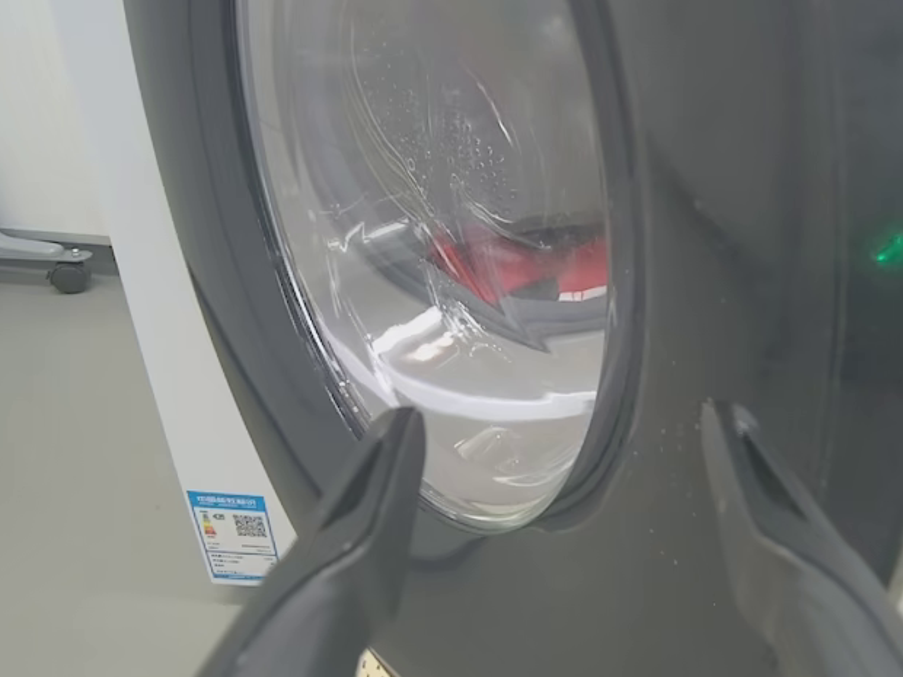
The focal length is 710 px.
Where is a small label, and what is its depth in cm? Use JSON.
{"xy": [230, 516], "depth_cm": 56.9}
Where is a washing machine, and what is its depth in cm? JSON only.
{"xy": [721, 171], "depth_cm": 11.2}
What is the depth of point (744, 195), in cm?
11.0
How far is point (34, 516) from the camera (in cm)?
58.2
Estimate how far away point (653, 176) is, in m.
0.123
